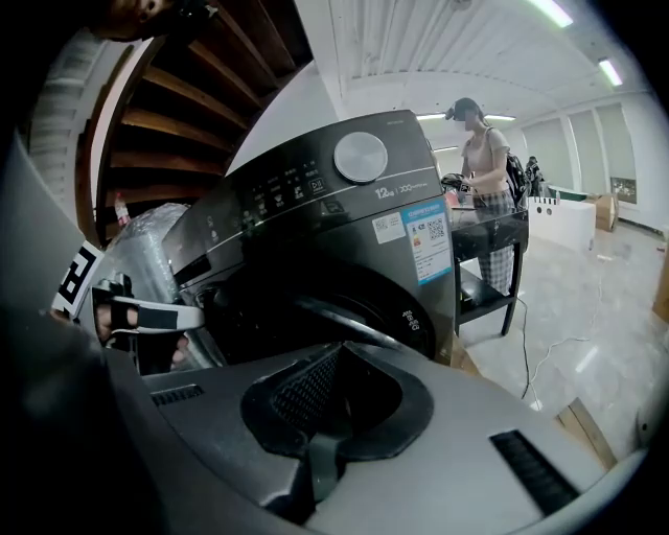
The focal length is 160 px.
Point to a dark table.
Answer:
[492, 235]

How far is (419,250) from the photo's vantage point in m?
0.205

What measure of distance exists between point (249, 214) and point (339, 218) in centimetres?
13.1

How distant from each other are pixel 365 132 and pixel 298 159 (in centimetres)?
9.4

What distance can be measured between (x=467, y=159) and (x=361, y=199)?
4.383ft

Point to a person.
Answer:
(482,157)

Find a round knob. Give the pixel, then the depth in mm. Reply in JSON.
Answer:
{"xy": [361, 157], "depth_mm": 163}

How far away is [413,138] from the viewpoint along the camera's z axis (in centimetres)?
16.6

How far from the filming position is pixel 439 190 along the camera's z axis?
0.184 meters

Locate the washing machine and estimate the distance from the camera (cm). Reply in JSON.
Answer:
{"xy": [314, 209], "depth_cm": 19.6}

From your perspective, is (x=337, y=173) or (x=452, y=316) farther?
(x=452, y=316)

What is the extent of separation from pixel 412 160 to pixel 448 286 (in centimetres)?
19.5

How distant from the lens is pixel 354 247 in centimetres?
20.7

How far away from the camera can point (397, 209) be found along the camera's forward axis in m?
0.191

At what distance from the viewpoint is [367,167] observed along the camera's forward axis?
166mm

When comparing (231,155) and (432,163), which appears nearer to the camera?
(432,163)

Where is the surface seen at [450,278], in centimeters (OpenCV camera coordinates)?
(17.0, 1.7, 21.8)

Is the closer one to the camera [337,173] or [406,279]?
[337,173]

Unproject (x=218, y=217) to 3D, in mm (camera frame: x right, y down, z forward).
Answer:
(-195, -79, 208)

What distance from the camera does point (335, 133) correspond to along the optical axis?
6.64 inches

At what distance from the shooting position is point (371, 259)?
21.1 centimetres
